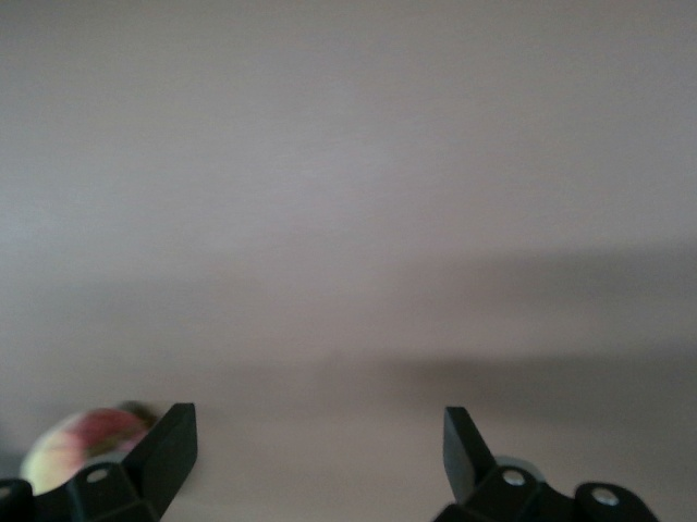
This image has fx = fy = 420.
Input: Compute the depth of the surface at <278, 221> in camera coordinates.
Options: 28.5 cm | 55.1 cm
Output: 28.5 cm
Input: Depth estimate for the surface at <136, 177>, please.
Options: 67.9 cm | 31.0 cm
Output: 31.0 cm
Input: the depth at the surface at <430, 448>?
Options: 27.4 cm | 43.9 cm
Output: 27.4 cm
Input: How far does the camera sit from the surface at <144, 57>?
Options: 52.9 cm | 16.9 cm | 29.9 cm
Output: 29.9 cm
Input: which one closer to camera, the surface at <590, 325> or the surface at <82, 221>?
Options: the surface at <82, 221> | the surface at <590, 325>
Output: the surface at <590, 325>
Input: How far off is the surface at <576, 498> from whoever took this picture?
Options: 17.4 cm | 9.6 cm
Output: 9.6 cm
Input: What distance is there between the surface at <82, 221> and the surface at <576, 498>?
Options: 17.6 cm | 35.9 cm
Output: 35.9 cm
